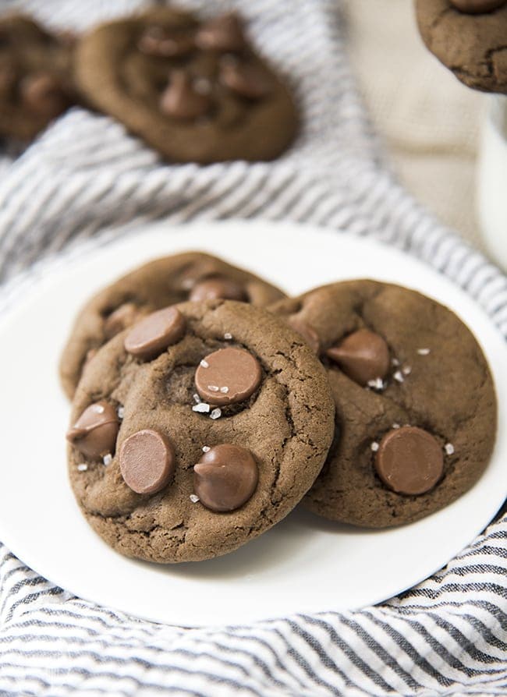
<question>The chocolate chip located at 409,461 width? [centimetres]</question>
<answer>In reality, the chocolate chip located at 409,461 is 1.7 centimeters wide.</answer>
<question>With the gripper opened to 10 centimeters, will the chocolate cookie located at 198,431 fit between the fingers? (Y/N)</question>
<answer>Y</answer>
